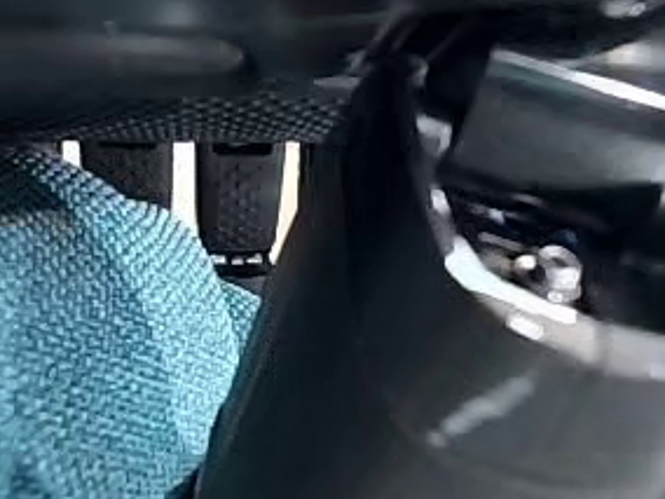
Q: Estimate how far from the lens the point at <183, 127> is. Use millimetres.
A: 81 mm.
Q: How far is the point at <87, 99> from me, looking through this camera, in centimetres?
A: 7.3 cm.
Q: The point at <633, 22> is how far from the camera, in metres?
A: 0.069 m.
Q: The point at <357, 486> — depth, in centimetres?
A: 6.9 cm.
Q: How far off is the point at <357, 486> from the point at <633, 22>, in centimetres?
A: 5.0 cm.
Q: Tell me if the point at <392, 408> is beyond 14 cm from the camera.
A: No.
